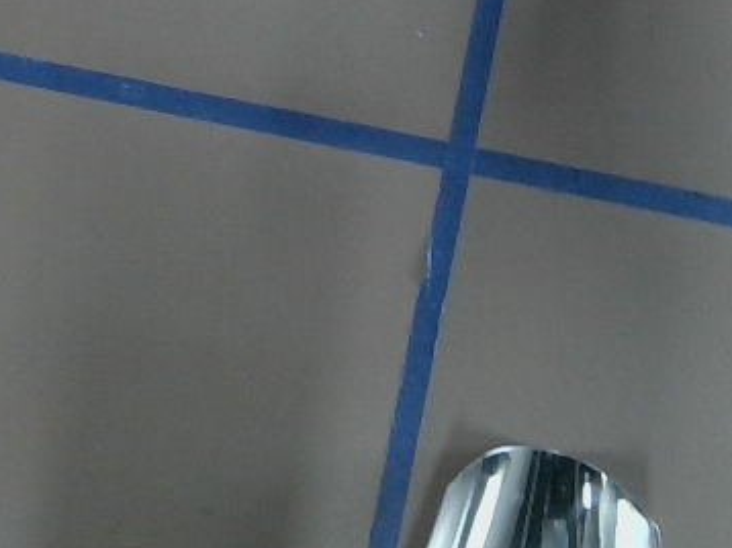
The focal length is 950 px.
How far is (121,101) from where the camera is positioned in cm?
34.2

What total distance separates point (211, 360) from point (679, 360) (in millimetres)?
167

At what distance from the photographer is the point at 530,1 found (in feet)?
1.114

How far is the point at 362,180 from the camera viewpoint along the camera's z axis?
34.1 centimetres

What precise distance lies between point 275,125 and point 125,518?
0.487 ft

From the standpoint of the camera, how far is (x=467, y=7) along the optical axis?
1.115 feet

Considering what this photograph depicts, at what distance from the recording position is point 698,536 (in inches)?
13.43

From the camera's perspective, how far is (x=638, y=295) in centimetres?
34.0

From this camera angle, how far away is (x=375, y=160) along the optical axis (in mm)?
341

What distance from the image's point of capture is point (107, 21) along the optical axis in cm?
34.2

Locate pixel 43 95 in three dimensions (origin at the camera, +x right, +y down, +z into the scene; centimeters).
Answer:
(-11.7, -6.5, 34.3)

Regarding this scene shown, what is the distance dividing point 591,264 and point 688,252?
3.5 centimetres

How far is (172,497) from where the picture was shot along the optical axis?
34.4 centimetres

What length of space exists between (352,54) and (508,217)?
82 mm

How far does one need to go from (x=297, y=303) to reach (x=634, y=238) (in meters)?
0.124

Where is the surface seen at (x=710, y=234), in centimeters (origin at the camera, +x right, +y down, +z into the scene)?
(12.5, -1.4, 33.9)

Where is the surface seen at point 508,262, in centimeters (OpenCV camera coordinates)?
(5.1, -0.4, 34.1)

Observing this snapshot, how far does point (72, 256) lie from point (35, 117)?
0.053 metres
